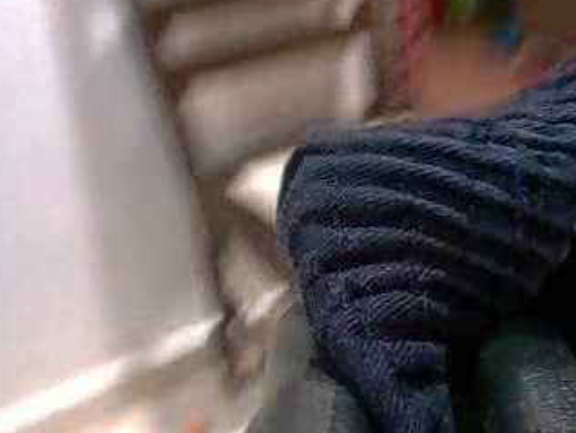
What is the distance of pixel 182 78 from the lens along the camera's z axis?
0.95m

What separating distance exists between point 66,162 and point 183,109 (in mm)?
170

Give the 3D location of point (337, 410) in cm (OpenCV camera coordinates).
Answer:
(0.5, 1.8, 6.7)

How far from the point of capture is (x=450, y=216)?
3.32 inches

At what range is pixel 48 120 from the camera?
3.225ft

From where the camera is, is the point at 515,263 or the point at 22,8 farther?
the point at 22,8

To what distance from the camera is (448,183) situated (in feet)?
0.28

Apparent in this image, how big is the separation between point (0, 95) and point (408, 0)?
1.915 feet

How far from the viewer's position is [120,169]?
105.0cm

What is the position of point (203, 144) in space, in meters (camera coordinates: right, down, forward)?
(-0.117, -0.101, 1.077)

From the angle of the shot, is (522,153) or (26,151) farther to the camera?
(26,151)

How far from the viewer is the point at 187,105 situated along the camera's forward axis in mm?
1046

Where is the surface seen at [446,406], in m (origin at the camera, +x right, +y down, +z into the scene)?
(0.016, 0.019, 0.070)

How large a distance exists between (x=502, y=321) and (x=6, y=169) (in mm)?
977

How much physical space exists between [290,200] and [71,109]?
0.94 metres

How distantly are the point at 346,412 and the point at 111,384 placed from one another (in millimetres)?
1143

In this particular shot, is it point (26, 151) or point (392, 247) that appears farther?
point (26, 151)

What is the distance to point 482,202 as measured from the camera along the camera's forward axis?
3.31 inches

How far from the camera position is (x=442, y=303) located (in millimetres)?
81

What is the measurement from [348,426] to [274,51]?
3.156 ft

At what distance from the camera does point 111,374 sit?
115.4 cm
